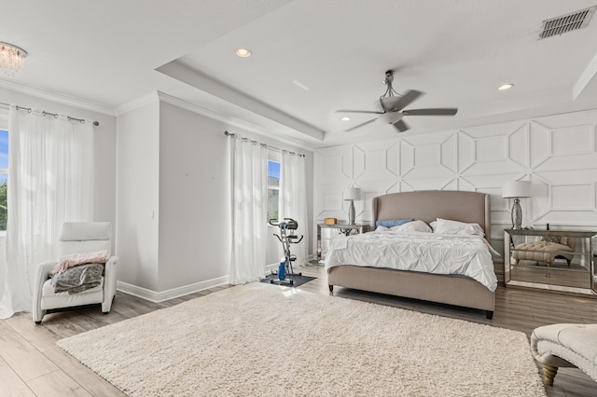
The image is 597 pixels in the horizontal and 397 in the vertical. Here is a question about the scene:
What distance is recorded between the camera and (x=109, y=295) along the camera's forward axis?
341cm

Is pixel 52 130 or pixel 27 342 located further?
pixel 52 130

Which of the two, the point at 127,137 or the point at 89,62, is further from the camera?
the point at 127,137

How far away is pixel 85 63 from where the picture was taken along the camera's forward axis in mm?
3123

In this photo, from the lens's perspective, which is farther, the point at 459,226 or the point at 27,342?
the point at 459,226

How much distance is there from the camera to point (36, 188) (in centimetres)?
367

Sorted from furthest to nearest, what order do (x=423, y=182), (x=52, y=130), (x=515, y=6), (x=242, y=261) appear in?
(x=423, y=182) > (x=242, y=261) > (x=52, y=130) > (x=515, y=6)

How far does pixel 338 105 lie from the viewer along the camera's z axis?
4.86m

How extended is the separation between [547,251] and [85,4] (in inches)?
246

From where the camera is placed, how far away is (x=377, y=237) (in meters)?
4.61

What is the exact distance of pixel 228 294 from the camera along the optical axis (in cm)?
420

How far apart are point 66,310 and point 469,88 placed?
575cm

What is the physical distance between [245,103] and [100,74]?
6.00ft

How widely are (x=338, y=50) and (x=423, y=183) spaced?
12.1 ft

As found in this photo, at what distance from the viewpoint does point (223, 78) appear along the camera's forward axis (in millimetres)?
3859

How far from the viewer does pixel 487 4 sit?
2.43 m

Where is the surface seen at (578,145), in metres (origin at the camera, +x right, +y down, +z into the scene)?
(4.43, -0.83, 4.71)

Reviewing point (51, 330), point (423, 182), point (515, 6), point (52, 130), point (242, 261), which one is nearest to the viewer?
point (515, 6)

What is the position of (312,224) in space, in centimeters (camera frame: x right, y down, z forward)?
(35, 62, 727)

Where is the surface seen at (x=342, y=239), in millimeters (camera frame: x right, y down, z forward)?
(662, 607, 4465)

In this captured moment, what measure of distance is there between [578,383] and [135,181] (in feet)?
16.5

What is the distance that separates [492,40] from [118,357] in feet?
14.5

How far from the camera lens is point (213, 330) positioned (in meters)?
2.93
